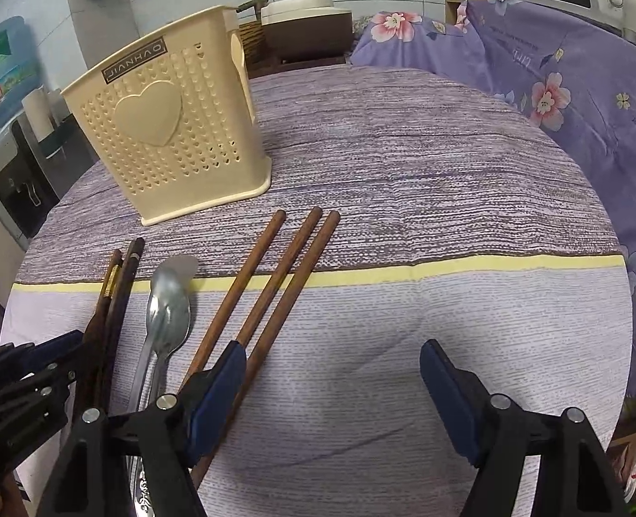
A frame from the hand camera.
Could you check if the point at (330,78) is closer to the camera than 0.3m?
No
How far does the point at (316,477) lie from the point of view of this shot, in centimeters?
Around 9.9cm
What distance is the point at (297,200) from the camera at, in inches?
Around 8.8in
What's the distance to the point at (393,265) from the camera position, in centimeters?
Around 16.7cm
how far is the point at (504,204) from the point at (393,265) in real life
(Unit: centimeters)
Around 10.5cm
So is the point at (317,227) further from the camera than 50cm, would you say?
No
